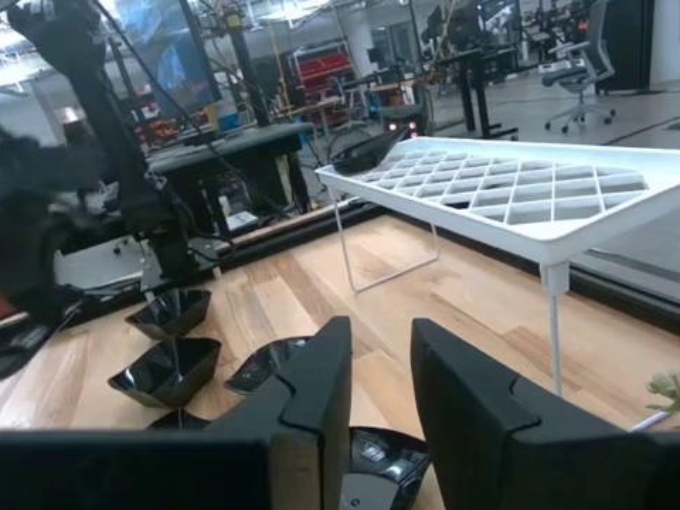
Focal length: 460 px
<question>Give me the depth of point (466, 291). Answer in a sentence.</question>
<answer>The camera is 0.50 metres from point (466, 291).</answer>
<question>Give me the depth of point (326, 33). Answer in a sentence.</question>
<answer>The camera is 3.74 metres from point (326, 33).</answer>
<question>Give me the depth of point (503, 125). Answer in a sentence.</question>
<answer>The camera is 4.24 metres from point (503, 125).</answer>
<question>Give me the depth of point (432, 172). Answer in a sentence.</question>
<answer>The camera is 0.42 metres from point (432, 172).</answer>
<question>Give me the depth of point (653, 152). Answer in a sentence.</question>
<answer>The camera is 0.29 metres from point (653, 152).</answer>
